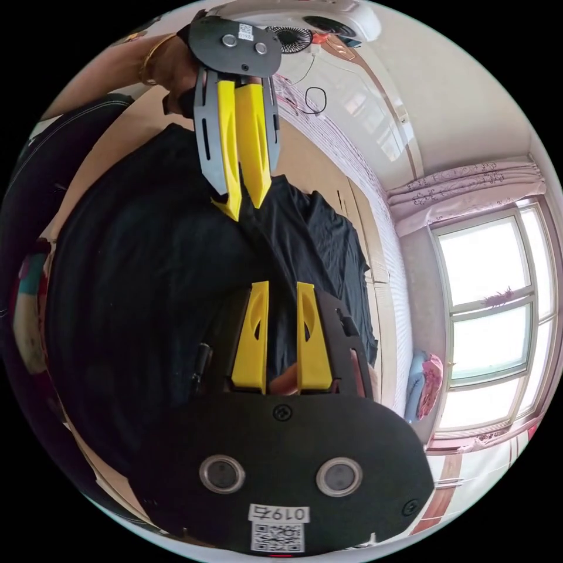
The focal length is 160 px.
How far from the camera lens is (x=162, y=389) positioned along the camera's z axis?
145mm

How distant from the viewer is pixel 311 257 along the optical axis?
366 millimetres

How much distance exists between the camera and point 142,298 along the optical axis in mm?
151

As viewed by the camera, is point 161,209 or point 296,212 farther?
point 296,212

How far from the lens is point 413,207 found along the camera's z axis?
5.968ft

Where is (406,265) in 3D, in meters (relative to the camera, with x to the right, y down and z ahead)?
(1.884, -0.320, 2.083)

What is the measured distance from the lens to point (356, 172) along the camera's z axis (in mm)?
1150

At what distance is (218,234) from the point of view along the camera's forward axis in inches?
9.14

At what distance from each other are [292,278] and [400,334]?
4.687 feet

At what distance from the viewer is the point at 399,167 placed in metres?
1.516

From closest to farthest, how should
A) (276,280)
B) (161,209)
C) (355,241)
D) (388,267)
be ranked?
(161,209), (276,280), (355,241), (388,267)

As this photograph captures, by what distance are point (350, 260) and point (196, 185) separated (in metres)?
0.526

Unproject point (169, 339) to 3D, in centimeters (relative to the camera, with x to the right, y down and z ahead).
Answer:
(-13.8, 6.4, 16.7)

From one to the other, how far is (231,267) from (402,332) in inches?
66.21

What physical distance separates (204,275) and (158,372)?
141 mm

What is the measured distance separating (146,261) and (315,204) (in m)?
0.427

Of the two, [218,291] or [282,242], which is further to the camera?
[282,242]

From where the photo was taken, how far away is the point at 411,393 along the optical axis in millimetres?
1360

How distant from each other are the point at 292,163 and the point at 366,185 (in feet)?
4.270

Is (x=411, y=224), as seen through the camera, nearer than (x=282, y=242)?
No

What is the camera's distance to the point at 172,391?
153 millimetres

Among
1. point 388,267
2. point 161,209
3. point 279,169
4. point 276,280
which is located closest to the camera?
point 161,209

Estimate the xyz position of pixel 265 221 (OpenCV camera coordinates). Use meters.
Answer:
(-0.031, -0.121, 0.295)
